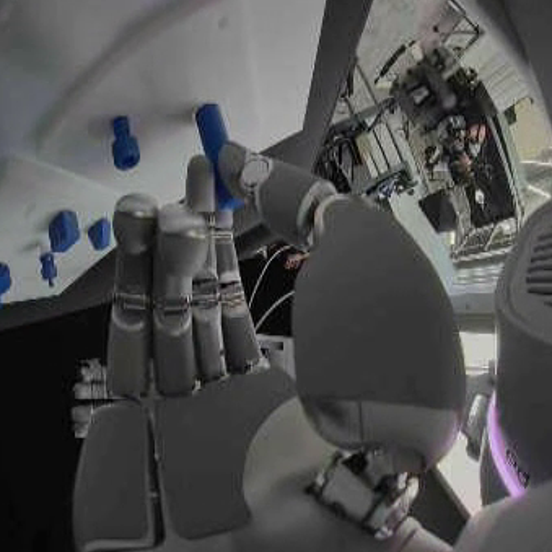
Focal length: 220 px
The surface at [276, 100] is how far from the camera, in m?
0.142
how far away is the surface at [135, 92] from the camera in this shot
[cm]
7.2
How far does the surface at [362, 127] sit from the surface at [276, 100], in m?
1.244
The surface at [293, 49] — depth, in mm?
102
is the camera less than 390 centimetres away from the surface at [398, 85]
Yes.
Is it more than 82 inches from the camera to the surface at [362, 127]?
No.
